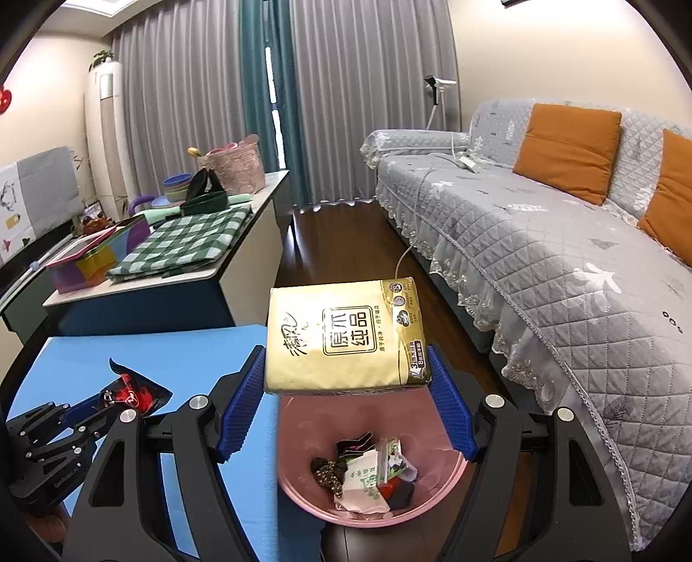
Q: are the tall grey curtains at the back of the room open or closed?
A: they're mostly drawn closed, with just a narrow gap letting light in.
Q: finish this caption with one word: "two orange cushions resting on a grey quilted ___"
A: sofa
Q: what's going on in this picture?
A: a black gripper with blue pads is holding a gold packet over a pink tub with a few items in it, in a living room with a grey quilted sofa and a cluttered table.
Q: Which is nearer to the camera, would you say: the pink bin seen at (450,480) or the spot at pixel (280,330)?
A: The spot at pixel (280,330)
